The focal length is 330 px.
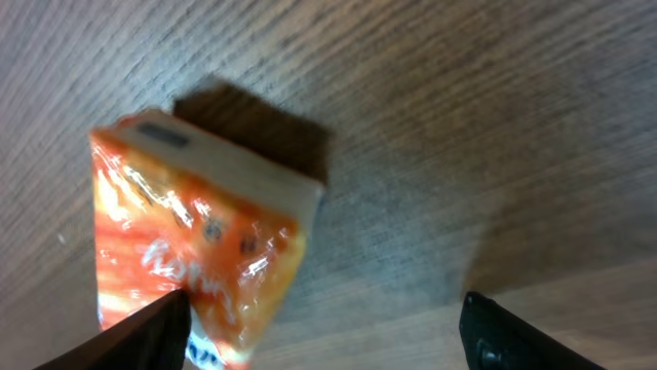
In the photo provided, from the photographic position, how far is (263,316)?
85mm

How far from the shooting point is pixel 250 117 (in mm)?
89

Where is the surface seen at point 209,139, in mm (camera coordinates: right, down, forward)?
(-31, -12, 88)

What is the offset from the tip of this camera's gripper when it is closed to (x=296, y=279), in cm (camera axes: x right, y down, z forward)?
(-1.0, -0.2, 1.9)

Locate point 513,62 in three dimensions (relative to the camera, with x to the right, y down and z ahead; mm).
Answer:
(39, -25, 68)

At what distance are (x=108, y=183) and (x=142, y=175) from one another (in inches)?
0.43

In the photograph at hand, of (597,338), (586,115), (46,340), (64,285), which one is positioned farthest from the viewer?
(46,340)

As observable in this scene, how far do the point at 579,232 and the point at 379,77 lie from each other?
6.2 centimetres

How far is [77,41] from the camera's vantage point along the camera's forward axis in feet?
0.302

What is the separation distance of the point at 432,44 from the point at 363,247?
0.058m

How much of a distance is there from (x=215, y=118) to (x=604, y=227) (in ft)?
0.336

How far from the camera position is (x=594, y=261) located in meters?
0.084

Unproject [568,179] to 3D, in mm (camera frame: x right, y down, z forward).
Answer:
(56, -1, 76)

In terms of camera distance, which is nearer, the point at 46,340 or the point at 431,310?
the point at 431,310

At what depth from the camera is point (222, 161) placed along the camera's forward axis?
8.1 centimetres

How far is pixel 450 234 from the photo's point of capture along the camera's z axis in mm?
91

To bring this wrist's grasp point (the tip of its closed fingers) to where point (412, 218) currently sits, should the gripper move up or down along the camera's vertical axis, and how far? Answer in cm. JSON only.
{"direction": "up", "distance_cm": 2.5}

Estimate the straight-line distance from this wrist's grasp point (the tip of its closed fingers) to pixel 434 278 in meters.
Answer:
0.034

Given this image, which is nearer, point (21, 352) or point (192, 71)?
point (192, 71)

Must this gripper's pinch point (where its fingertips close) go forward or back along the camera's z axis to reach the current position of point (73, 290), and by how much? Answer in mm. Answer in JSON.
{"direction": "forward", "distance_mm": 61}

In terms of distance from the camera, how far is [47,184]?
124 millimetres

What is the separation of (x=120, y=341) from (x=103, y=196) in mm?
34

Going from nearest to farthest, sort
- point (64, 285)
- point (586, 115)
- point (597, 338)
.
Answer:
point (586, 115) → point (597, 338) → point (64, 285)

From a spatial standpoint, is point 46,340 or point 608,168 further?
point 46,340

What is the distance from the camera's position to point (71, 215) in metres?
0.129

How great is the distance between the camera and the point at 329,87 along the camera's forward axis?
0.080 meters

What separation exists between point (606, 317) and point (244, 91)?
0.115 m
